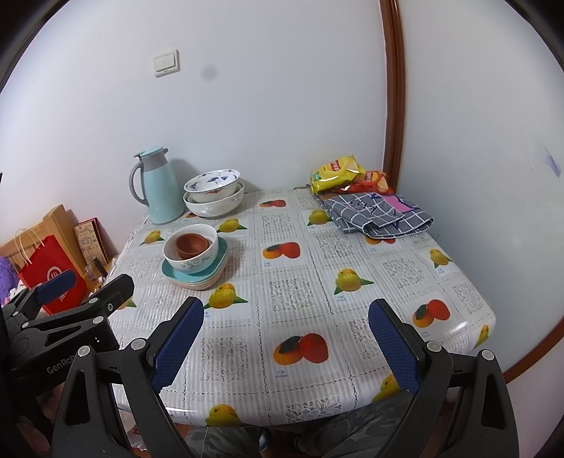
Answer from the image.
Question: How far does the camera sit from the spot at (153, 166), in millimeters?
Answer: Close to 531 mm.

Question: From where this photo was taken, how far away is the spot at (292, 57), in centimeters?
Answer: It's 52.6 cm away.

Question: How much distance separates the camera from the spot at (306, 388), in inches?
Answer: I'd say 9.9 in.

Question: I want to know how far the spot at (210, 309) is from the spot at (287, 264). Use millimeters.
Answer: approx 185 mm

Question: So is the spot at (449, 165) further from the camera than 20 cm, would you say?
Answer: yep

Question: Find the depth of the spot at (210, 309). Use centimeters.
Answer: Approximately 36.6 cm.

